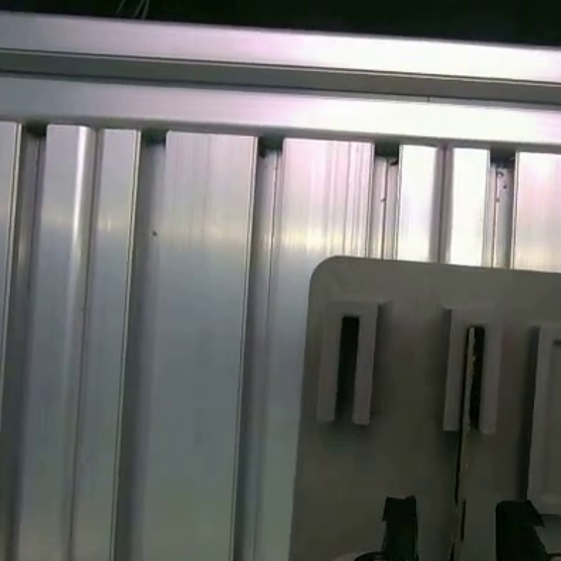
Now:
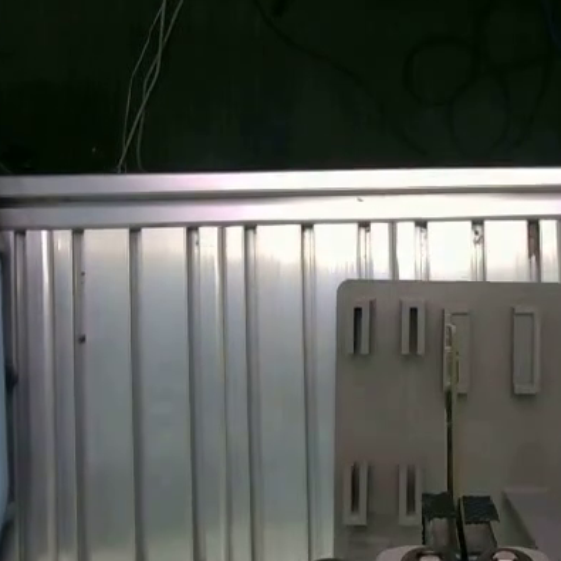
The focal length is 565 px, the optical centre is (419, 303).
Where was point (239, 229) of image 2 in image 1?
[131, 135]
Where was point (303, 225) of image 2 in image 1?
[262, 137]
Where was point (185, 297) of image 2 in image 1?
[8, 263]
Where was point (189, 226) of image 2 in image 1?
[28, 122]
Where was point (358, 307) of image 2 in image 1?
[353, 316]
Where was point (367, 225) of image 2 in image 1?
[390, 146]
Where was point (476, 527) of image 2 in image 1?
on the gripper
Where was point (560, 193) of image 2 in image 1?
out of view
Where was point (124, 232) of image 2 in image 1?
out of view
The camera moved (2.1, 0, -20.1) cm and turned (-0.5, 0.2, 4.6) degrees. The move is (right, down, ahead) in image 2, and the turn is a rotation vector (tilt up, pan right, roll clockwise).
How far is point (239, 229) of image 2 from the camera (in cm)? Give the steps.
Match in image 1: (131, 135)
Lens distortion: small
Without the rotation = (131, 135) rotated by (0.5, -0.2, -4.6) degrees = (115, 153)
Disparity in x = 115 − 239 = -124 px
Pixels from centre = 115 − 419 = -304 px
Depth = (focal length × move right − pixels from centre × move ahead) ÷ disparity = (565 × 2.1 − (-304) × (-20.1)) ÷ (-124) = (1186.5 − 6110.4) ÷ (-124) = -4923.9 ÷ (-124) = 39.7 cm
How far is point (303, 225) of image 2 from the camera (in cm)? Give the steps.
Match in image 1: (262, 137)
Lens distortion: small
Without the rotation = (262, 137) rotated by (0.5, -0.2, -4.6) degrees = (246, 145)
Disparity in y = 145 − 225 = -80 px
Pixels from centre = 145 − 303 = -158 px
Depth = (focal length × move down − pixels from centre × move ahead) ÷ disparity = (565 × 0 − (-158) × (-20.1)) ÷ (-80) = (0 − 3175.8) ÷ (-80) = -3175.8 ÷ (-80) = 39.7 cm
